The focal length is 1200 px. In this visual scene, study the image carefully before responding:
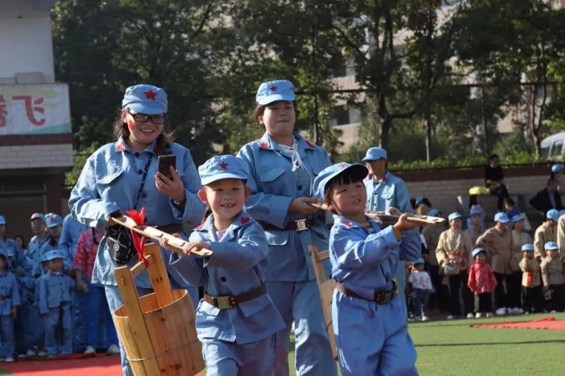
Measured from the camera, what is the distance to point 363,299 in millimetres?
6314

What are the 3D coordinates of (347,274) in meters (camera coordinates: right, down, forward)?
(0.34, 0.45, 6.30)

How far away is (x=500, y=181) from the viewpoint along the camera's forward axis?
26.4 meters

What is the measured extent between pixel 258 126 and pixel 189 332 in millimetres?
2197

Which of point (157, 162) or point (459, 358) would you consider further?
point (459, 358)

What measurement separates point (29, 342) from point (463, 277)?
25.2 feet

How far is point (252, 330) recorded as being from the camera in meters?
6.32

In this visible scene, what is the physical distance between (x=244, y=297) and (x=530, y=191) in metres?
23.5

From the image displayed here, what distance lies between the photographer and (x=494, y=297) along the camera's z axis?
20.5 metres

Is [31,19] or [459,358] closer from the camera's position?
[459,358]

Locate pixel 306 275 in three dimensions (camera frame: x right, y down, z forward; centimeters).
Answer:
(15, 53, 724)

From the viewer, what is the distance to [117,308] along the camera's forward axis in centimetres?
667

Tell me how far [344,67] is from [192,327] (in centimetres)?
2366

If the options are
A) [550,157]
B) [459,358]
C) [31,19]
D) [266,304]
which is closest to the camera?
[266,304]

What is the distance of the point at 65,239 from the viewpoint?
15.6 metres

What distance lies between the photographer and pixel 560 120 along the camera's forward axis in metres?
29.5

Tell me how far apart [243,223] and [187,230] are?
0.90m

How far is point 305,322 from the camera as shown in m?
7.16

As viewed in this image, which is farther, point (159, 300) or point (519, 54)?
point (519, 54)

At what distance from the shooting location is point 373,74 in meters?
28.4

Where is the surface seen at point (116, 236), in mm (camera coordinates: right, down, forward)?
(-950, 279, 6833)

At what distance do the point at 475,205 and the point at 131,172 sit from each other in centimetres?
1558

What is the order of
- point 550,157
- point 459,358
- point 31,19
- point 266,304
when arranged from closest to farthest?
point 266,304 < point 459,358 < point 31,19 < point 550,157
